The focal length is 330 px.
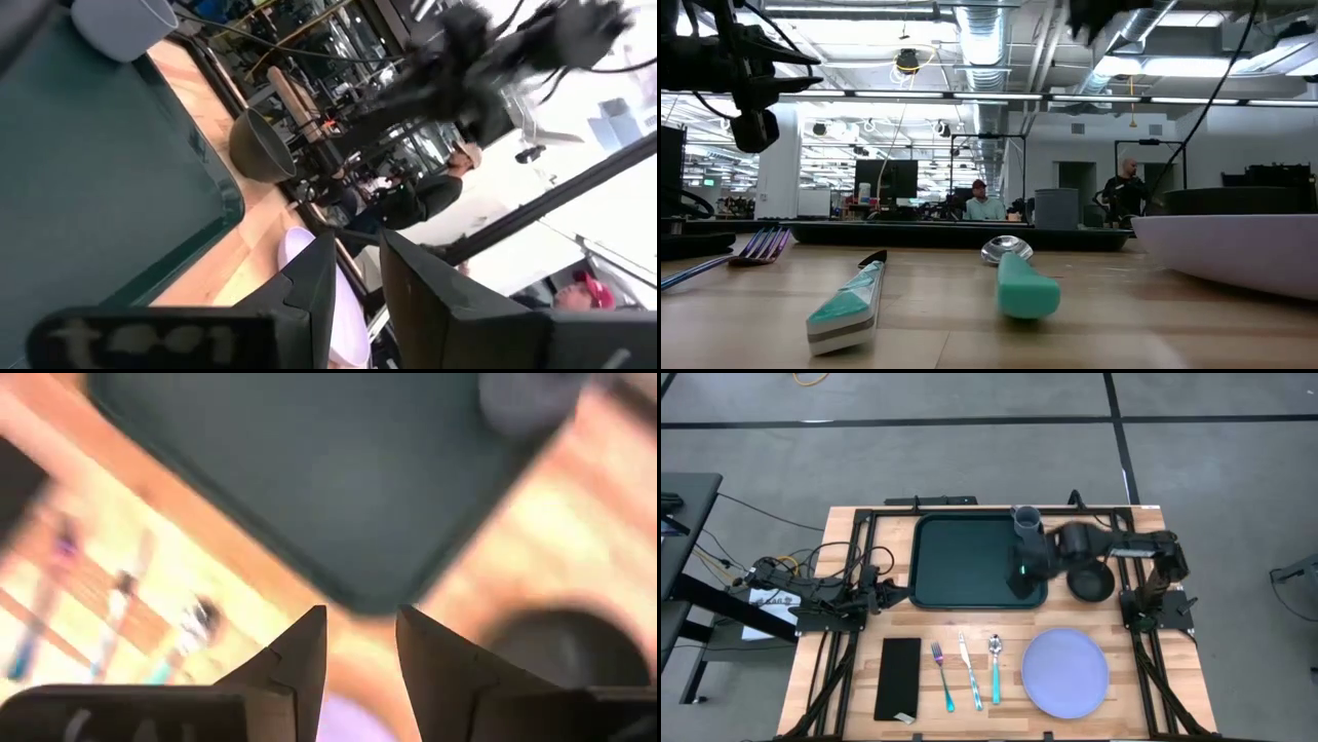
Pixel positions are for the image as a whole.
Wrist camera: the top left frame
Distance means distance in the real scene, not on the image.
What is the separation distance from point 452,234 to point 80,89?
5.576 meters

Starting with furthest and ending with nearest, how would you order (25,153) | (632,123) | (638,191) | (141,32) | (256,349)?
1. (638,191)
2. (632,123)
3. (141,32)
4. (25,153)
5. (256,349)

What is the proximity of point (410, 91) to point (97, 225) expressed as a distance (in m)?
0.369

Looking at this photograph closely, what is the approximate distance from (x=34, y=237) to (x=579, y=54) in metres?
0.496

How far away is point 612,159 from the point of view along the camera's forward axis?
742 millimetres

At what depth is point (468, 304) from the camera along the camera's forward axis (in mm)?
61

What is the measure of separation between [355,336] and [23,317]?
20.73 inches

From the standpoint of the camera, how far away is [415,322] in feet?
0.243

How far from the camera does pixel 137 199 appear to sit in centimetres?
33.3

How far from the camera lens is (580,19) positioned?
32.8cm

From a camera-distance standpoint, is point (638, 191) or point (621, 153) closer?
point (621, 153)

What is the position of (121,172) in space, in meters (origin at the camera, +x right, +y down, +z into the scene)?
(-0.211, -0.015, 0.333)

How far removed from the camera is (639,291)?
321.0 centimetres

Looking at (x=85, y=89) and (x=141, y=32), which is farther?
(x=141, y=32)

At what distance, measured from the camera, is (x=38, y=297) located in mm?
204

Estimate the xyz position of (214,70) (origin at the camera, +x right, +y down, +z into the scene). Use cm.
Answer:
(-27.7, -28.2, 79.1)

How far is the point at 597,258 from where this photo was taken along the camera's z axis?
11.961ft
